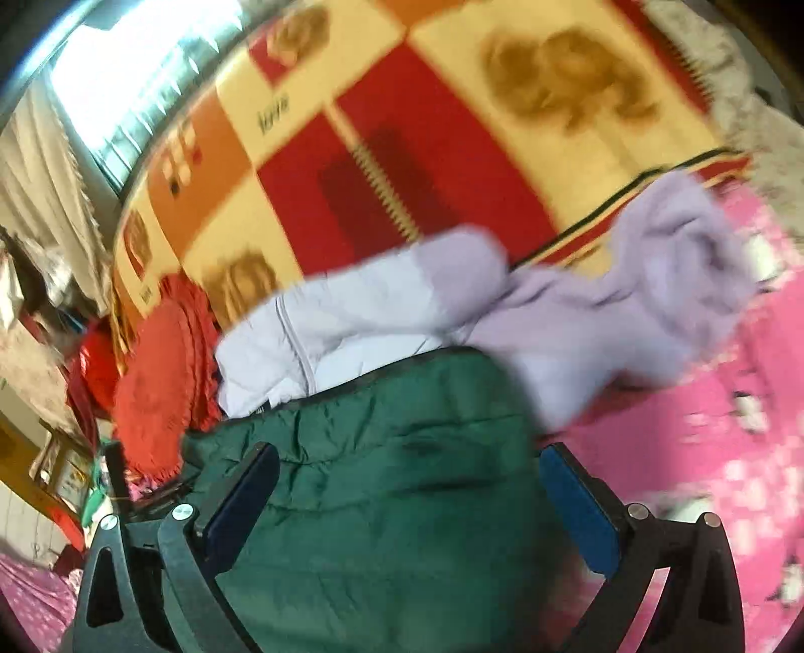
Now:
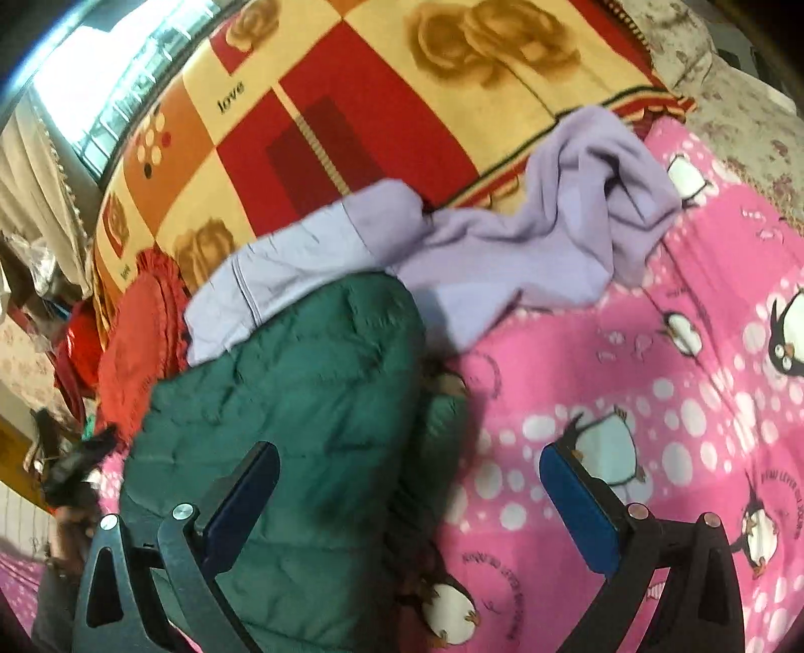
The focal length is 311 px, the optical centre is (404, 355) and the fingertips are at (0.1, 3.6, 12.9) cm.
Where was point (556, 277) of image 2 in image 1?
[640, 350]
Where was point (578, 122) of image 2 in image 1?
[667, 188]
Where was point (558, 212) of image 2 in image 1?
[641, 281]
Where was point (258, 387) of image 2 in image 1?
[328, 470]
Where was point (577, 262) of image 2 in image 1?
[659, 336]
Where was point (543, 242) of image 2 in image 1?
[623, 308]
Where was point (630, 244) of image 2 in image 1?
[713, 324]
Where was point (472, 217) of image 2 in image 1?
[554, 277]
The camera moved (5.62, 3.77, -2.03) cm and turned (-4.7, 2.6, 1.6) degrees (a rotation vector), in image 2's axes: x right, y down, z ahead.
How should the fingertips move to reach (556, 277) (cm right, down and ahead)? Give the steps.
In image 1: (640, 350)
Lens distortion: too large to triangulate
Estimated depth ~ 21.6 cm
Right of the camera ~ 11.8 cm
Down from the camera ~ -6.1 cm
From the fingertips = (right, down, depth) - fingertips = (11.8, -6.1, 21.6) - (0.1, 3.6, 12.9) = (11.7, -9.7, 8.7) cm
Between the fingers? no
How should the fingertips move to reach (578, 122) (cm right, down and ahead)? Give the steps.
In image 1: (667, 188)
Lens distortion: too large to triangulate
Estimated depth ~ 16.7 cm
Right of the camera ~ 13.9 cm
Down from the camera ~ -18.7 cm
From the fingertips = (right, down, depth) - fingertips = (13.9, -18.7, 16.7) - (0.1, 3.6, 12.9) = (13.8, -22.3, 3.8) cm
Between the fingers? no
